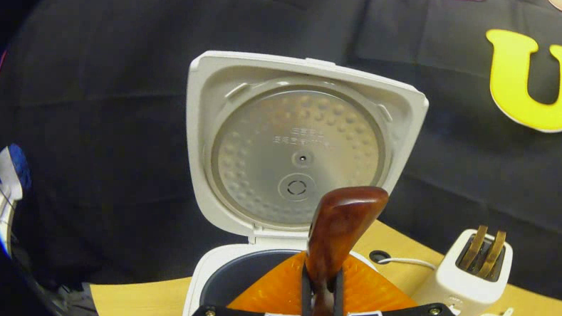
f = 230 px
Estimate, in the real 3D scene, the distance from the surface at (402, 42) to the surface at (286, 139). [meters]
0.798 m

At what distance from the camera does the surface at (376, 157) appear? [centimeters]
24.3 cm

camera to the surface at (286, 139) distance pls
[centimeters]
23.0 cm

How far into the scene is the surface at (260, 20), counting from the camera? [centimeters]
74.6 cm

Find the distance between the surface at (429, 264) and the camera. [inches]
16.9 in

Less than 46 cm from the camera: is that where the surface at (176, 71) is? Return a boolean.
false

